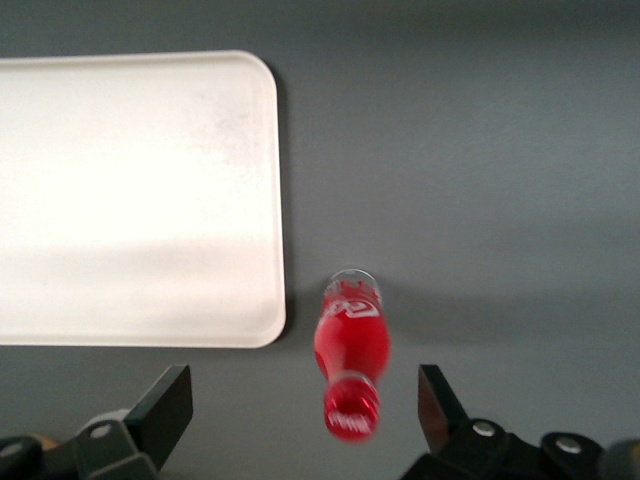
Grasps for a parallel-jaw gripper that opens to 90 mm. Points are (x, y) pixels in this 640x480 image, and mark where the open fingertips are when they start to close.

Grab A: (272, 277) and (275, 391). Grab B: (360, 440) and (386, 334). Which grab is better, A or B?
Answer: B

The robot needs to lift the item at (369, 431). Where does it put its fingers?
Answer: [[305, 374], [393, 371]]

